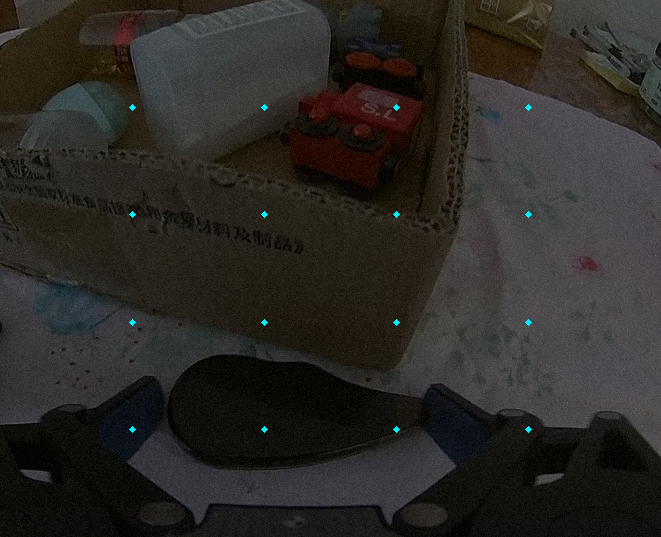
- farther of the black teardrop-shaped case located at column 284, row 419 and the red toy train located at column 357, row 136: The red toy train.
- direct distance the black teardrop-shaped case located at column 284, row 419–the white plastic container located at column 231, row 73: 5 in.
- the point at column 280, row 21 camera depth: 7 in.
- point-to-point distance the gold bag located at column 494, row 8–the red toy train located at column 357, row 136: 14 in.
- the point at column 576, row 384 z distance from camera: 6 in.
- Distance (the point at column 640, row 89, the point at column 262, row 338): 18 in.
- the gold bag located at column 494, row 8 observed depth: 15 in.
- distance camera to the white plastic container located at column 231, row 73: 6 in.
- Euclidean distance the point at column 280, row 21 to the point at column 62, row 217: 5 in.
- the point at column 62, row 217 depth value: 5 in.
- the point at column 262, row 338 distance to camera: 6 in.
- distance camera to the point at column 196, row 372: 6 in.
